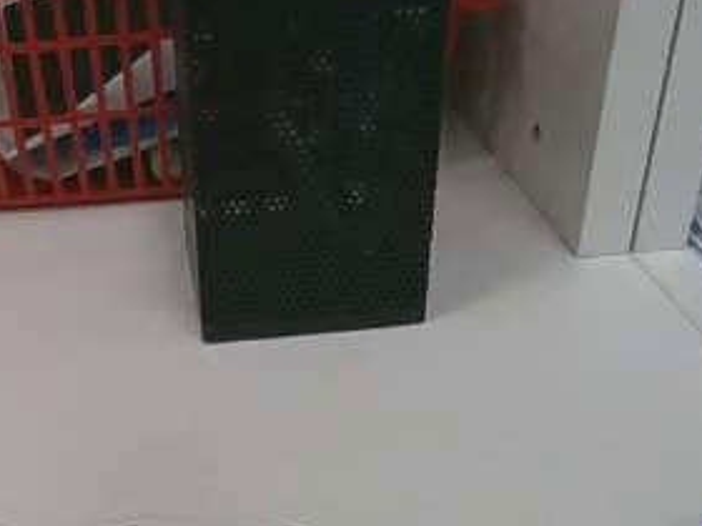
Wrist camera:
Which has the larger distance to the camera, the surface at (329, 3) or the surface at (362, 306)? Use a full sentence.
Between the surface at (329, 3) and the surface at (362, 306), the greater distance from the camera belongs to the surface at (362, 306).
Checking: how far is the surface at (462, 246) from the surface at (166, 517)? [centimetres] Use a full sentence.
The vector from the surface at (462, 246) to the surface at (166, 517) has a length of 16.8 cm.
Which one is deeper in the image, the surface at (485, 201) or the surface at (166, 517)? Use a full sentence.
Of the surface at (166, 517) and the surface at (485, 201), the one farther from the camera is the surface at (485, 201).
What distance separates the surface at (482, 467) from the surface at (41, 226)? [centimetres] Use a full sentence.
The surface at (482, 467) and the surface at (41, 226) sit about 20.6 cm from each other.
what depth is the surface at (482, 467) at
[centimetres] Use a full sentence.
The camera's distance to the surface at (482, 467) comes out to 26.4 cm.
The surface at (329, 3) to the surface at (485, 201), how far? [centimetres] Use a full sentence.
A string stretched from the surface at (329, 3) to the surface at (485, 201) would measure 15.5 cm.
